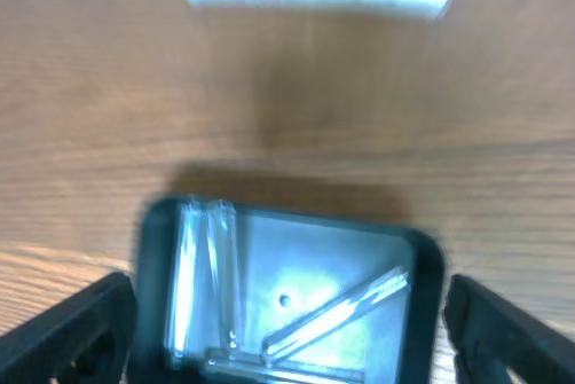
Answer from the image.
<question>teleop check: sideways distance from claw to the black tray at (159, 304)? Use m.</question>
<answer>0.090 left</answer>
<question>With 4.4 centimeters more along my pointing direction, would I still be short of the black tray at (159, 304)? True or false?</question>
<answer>true</answer>
